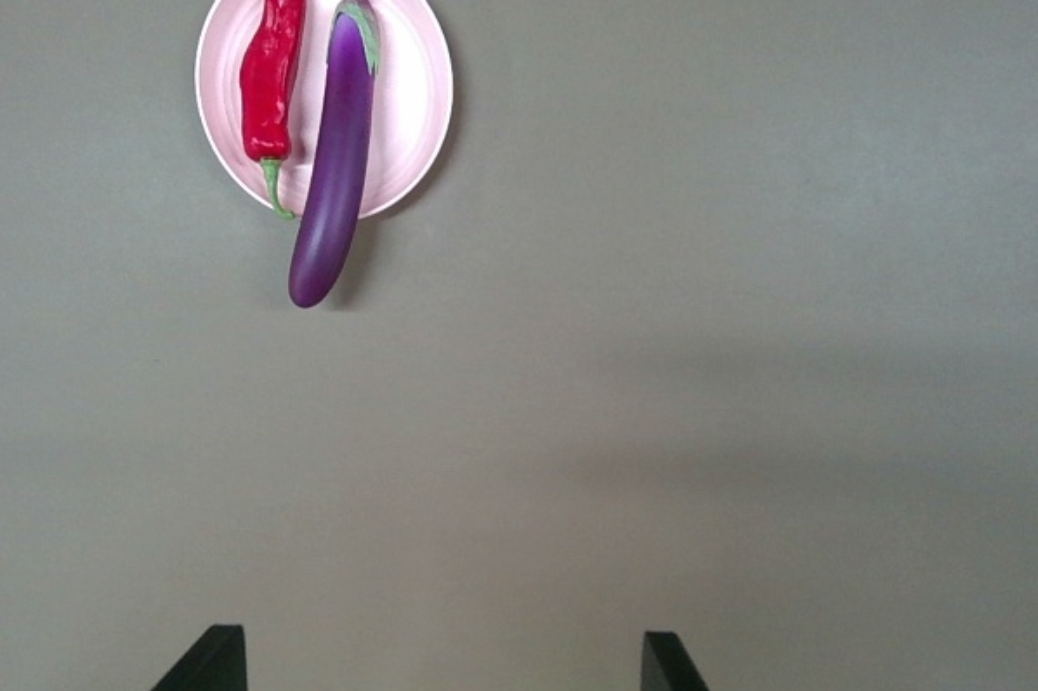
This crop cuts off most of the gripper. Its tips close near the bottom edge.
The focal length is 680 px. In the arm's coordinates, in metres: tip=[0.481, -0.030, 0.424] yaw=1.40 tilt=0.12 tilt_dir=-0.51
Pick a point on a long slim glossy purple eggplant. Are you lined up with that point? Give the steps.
Long slim glossy purple eggplant: at (330, 217)
Spot straight below the gripper: (495, 389)
Offset right in the picture ≈ -0.116 m
Offset up in the picture ≈ 0.139 m
Picture right, in the arm's axes = (cos(yaw), sin(yaw)) = (cos(1.40), sin(1.40)) = (0.170, 0.985)
Picture up, in the arm's axes = (-sin(yaw), cos(yaw)) = (-0.985, 0.170)
Move = offset right × picture right + offset up × picture up = -0.116 × (0.170, 0.985) + 0.139 × (-0.985, 0.170) = (-0.157, -0.091) m
New position = tip + move = (0.481, -0.030) + (-0.157, -0.091) = (0.324, -0.121) m
Length of the move = √((-0.157)² + (-0.091)²) = 0.181 m
Lined up (within 0.02 m)? 0.181 ≥ 0.02, so no
